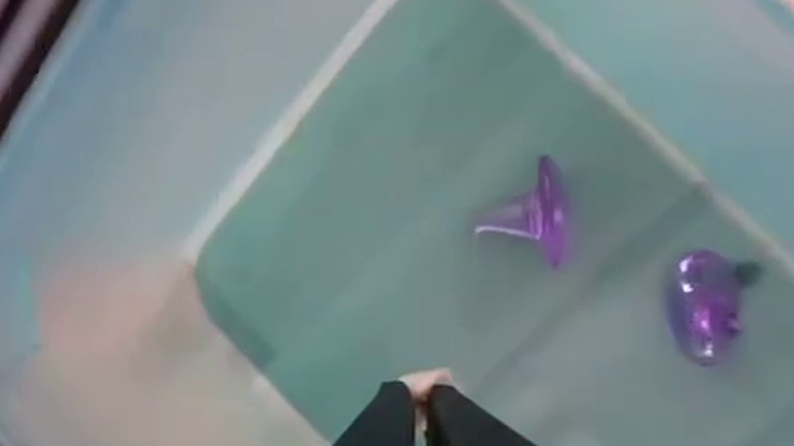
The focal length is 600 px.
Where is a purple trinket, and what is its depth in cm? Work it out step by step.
Position in the image: (530, 219)
Edge pixels: (522, 238), (555, 164)
Apparent size = √((555 − 522)² + (238 − 164)²) = 81 px
Physical size ≈ 1.8 cm
Depth = focal length × physical size ÷ apparent size = 600 × 1.8 ÷ 81 = 13.3 cm
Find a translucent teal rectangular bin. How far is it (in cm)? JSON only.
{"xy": [211, 261], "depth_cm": 16.3}
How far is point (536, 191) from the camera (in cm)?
13.4
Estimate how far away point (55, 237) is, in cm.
16.8
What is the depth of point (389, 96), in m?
0.14
